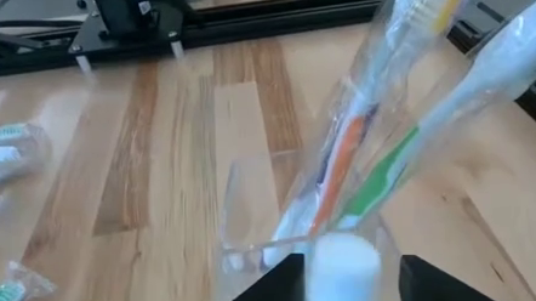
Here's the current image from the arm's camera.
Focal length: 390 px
- If the robot grabbed the toothbrush located at (531, 43) when it meant to grab the white-capped blue bottle located at (343, 260), did it err to the left or right?
- right
- In a mirror-image copy of the picture, is the toothbrush located at (531, 43) farther right than the white-capped blue bottle located at (343, 260)?
- no
